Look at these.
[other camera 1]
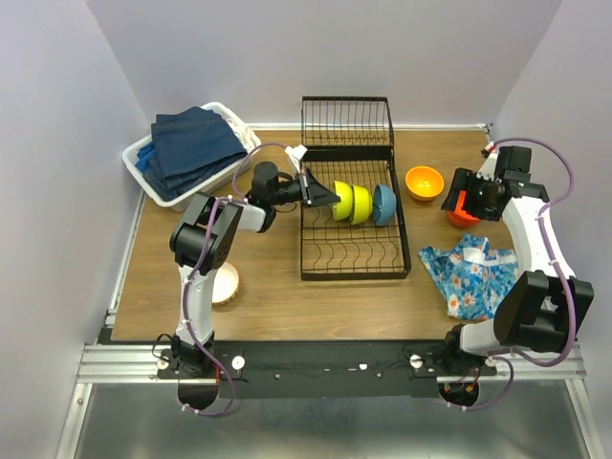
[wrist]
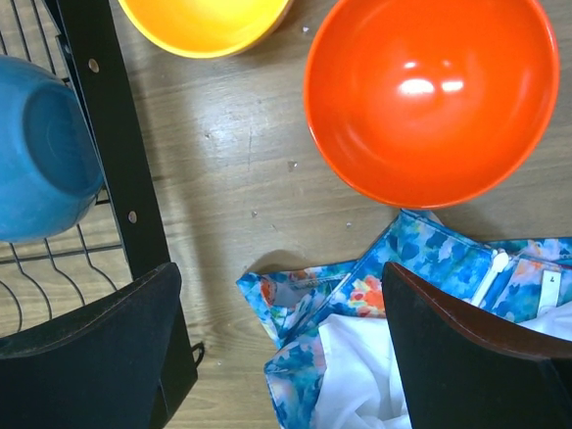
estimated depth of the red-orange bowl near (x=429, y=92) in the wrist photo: 8 inches
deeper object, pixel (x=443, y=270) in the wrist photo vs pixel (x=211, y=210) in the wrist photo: Pixel (x=211, y=210) in the wrist photo
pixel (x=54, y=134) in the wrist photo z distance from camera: 9 inches
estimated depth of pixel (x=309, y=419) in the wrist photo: 10 inches
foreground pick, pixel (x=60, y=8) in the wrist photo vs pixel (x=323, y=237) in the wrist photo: Pixel (x=60, y=8) in the wrist photo
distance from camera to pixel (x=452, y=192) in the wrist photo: 7 inches
